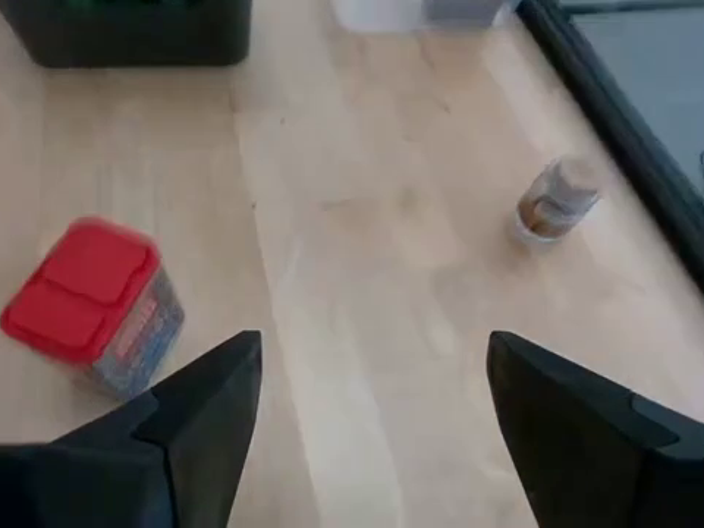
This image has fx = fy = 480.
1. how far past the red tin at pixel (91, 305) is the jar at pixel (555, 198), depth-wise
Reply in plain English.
The jar at pixel (555, 198) is more remote from the camera than the red tin at pixel (91, 305) by 11.6 cm.
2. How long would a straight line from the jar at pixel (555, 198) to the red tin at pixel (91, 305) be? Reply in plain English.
Straight-line distance, the jar at pixel (555, 198) to the red tin at pixel (91, 305): 27.8 cm.
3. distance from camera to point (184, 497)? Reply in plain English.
In this image, the depth of point (184, 497) is roughly 6.2 cm.
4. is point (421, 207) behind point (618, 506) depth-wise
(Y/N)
Y.
